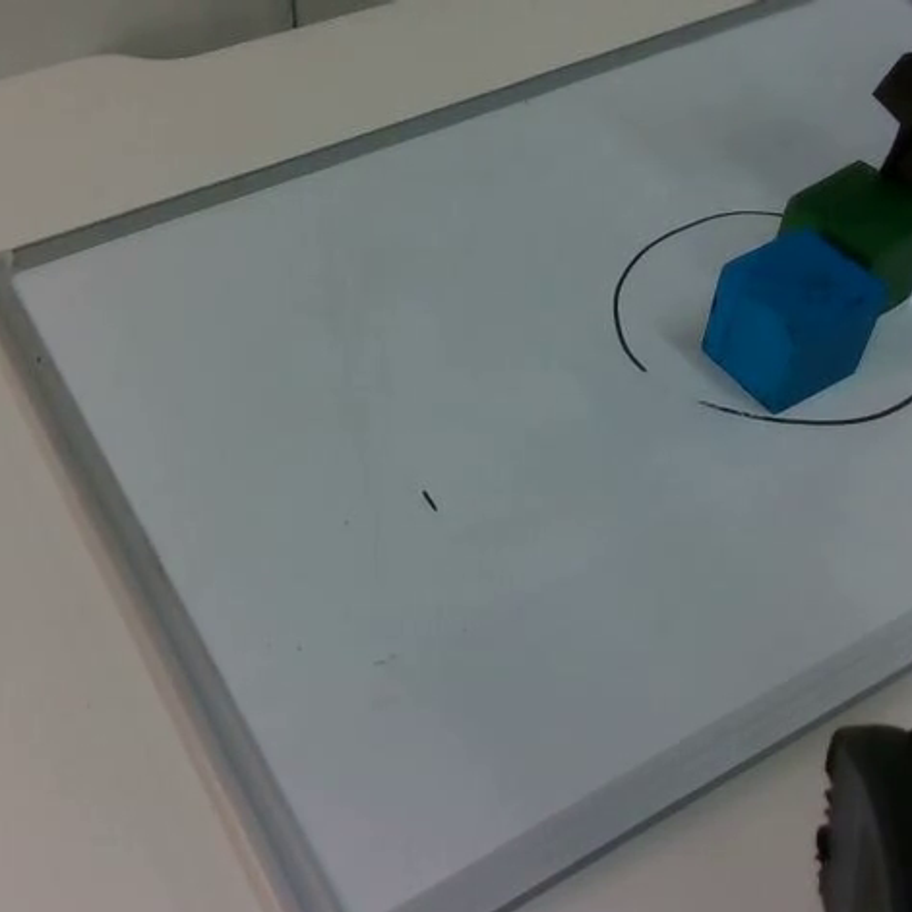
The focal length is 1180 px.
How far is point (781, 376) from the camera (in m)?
0.493
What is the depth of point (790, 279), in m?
0.489
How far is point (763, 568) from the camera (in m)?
0.460
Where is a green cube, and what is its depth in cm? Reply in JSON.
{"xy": [878, 221], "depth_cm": 51.1}
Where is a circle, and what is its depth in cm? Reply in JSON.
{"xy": [903, 366], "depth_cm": 53.1}
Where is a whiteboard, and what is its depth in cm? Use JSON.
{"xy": [490, 595], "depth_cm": 45.2}
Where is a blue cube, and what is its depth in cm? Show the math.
Pixel: (794, 310)
Endpoints: (742, 386), (837, 252)
Size in the image = √((837 - 742)² + (386 - 252)²) = 164 px
Physical size ≈ 6.6 cm
Depth = focal length × physical size / size in the image = 1180 × 6.6 / 164 = 47.5 cm
